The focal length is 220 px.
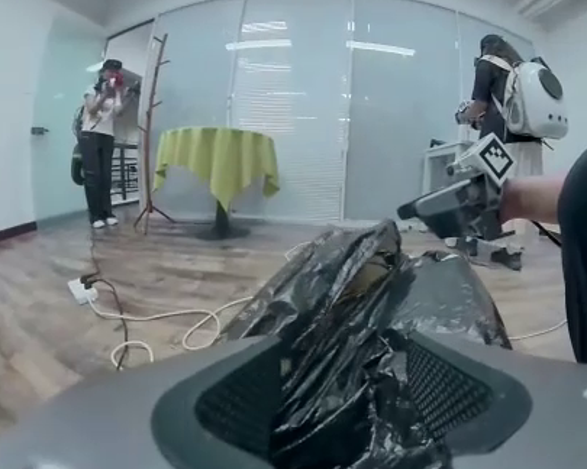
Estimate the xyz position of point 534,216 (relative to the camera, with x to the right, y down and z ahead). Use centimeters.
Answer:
(37.2, -2.8, 21.5)

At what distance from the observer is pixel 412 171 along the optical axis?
181.8 centimetres

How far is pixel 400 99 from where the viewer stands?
1.671m

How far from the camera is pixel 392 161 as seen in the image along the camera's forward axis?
183.6 centimetres

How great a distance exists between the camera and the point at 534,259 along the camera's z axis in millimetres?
960

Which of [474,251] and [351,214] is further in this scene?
[351,214]

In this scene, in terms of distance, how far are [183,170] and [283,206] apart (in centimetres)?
114.6

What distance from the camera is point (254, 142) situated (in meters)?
1.362

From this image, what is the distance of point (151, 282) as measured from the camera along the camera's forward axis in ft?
3.047

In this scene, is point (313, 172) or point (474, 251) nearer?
point (474, 251)

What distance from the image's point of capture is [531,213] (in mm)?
216

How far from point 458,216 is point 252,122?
2108 millimetres

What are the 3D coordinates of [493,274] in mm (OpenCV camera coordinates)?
(1056, 227, 857)

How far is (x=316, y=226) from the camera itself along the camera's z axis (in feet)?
6.503

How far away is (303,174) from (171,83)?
1.805 m

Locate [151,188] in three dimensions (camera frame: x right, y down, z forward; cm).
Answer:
(-161.6, -49.7, 232.8)

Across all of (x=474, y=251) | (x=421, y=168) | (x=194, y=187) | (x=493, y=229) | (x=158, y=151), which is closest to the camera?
(x=493, y=229)

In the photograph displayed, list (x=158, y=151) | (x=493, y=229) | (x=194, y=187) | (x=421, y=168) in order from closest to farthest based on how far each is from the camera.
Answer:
1. (x=493, y=229)
2. (x=158, y=151)
3. (x=421, y=168)
4. (x=194, y=187)

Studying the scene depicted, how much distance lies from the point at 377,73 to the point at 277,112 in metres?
1.018

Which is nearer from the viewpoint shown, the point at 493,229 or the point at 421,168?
the point at 493,229

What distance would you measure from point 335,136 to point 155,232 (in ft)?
5.840

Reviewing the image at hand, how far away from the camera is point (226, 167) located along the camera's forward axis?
1.286 m

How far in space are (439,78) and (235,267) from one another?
94.25 inches
